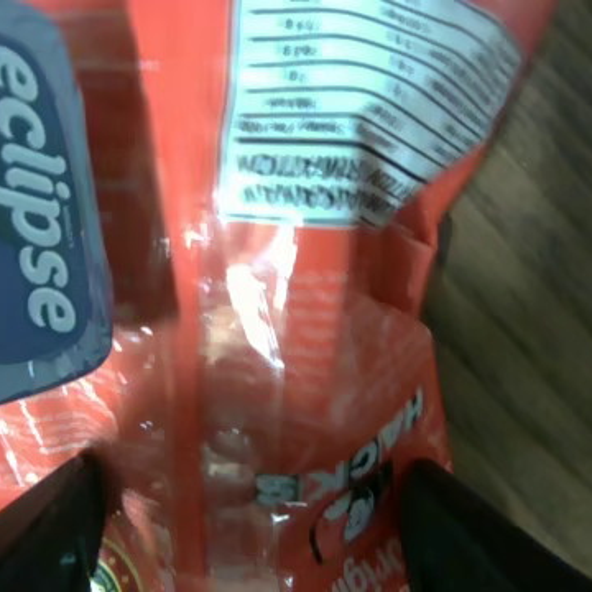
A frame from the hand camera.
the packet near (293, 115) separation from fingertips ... 6.4 cm
